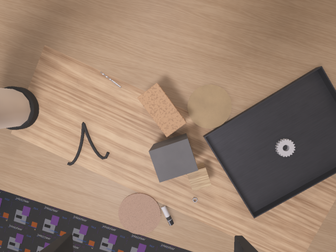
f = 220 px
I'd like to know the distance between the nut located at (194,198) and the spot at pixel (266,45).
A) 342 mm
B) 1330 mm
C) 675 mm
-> A
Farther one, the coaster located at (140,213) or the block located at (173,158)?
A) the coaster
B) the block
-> A
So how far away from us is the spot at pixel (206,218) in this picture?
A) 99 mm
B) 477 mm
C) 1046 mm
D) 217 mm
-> B
